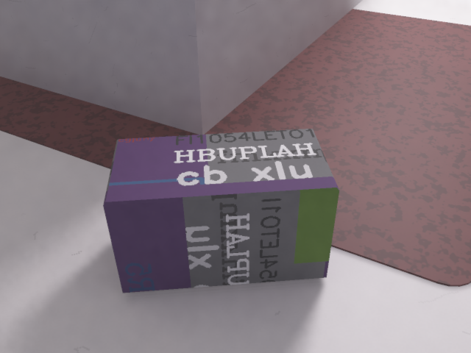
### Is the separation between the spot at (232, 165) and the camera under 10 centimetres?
no

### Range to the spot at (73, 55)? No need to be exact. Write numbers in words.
thirty centimetres

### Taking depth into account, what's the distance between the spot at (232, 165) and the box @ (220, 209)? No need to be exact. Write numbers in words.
two centimetres

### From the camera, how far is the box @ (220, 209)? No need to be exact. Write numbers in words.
sixteen centimetres

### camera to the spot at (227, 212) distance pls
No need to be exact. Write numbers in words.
sixteen centimetres

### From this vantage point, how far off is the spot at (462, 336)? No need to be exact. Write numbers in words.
seventeen centimetres

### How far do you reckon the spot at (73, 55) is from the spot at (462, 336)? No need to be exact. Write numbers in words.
twenty-six centimetres

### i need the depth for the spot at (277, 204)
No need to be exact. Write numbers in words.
sixteen centimetres

